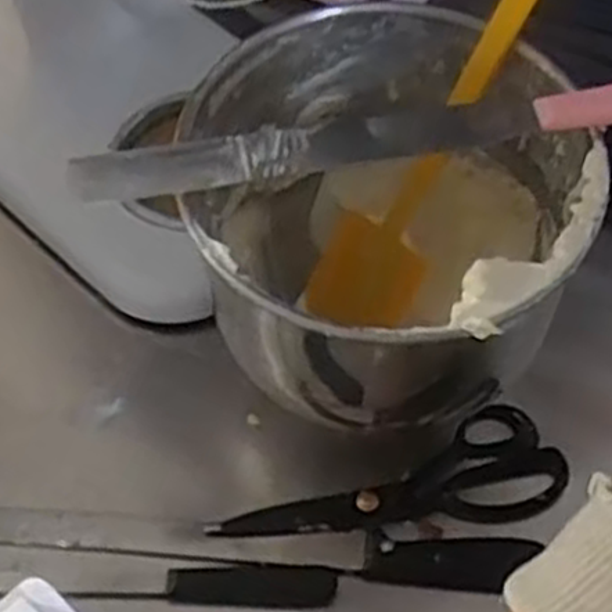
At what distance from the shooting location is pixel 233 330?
60.8 cm

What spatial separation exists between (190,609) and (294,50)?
0.34 m

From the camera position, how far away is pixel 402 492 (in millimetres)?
645

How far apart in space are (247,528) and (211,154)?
0.788 ft

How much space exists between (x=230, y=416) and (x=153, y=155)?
1.109ft

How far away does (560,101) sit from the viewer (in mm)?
532

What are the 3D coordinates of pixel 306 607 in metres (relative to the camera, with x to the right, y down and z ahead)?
(0.001, 0.180, 0.629)

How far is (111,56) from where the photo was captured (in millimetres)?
771

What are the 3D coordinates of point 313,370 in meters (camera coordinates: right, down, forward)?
(0.005, 0.040, 0.643)

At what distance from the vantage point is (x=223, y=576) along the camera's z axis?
62.6 cm

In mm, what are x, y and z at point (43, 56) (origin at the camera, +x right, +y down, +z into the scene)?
(-189, -181, 749)

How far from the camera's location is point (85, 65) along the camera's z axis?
76.5 centimetres

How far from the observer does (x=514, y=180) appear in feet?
2.15

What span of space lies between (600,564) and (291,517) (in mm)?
268

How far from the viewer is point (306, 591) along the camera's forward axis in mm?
629

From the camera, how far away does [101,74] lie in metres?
0.77

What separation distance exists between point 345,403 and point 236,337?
0.09 m

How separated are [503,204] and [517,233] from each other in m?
0.02
